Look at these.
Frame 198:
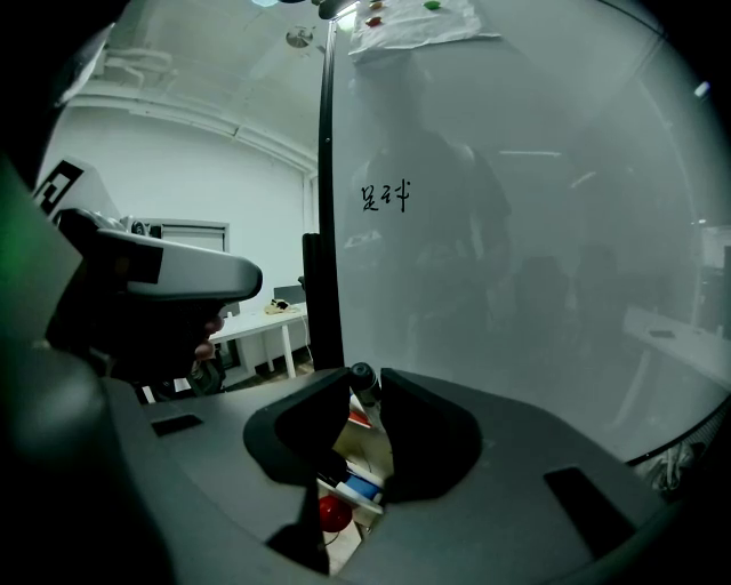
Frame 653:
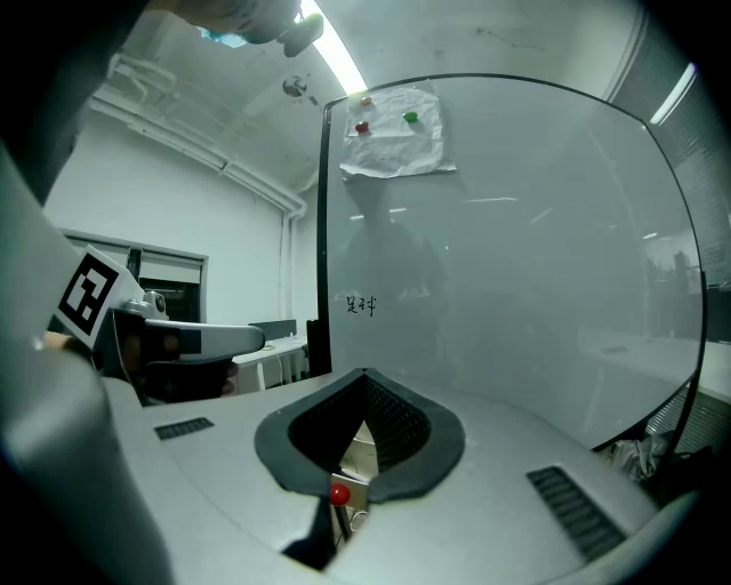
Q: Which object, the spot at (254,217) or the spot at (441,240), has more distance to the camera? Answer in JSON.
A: {"result": "spot at (254,217)"}
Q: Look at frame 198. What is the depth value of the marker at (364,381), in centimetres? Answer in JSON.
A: {"result_cm": 9.5}
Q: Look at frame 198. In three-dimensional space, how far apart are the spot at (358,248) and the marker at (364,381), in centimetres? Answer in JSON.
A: {"result_cm": 11.7}
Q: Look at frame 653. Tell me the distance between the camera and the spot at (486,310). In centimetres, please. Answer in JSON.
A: {"result_cm": 20.9}
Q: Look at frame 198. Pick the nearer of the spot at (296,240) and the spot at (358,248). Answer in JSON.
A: {"result": "spot at (358,248)"}
